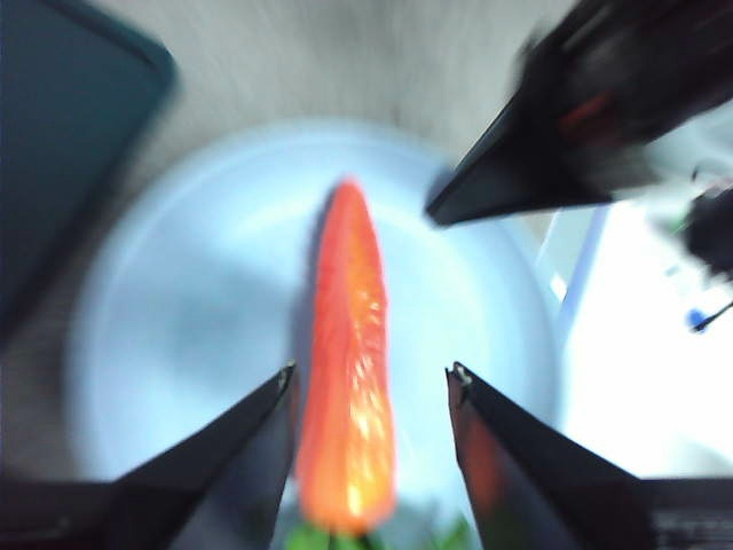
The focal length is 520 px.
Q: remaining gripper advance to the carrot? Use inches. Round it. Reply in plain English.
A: The remaining forward travel before the fingers are even with the carrot is 2 in.
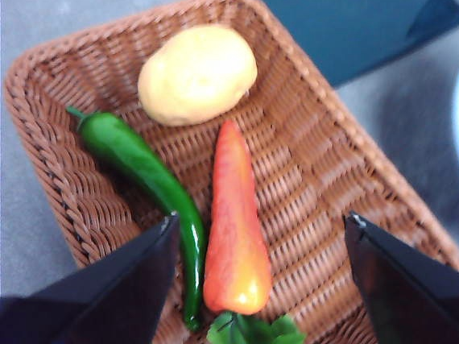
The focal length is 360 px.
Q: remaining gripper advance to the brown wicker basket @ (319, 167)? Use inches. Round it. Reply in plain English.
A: The remaining forward travel before the fingers are even with the brown wicker basket is 6 in.
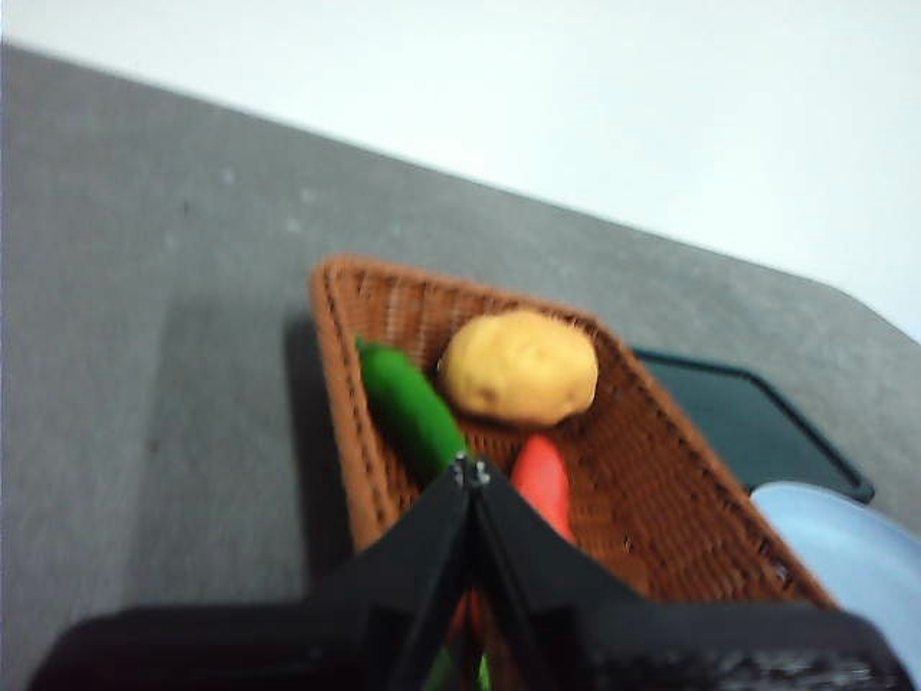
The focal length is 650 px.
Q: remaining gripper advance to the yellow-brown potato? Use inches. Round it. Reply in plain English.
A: The remaining forward travel before the fingers are even with the yellow-brown potato is 7 in.
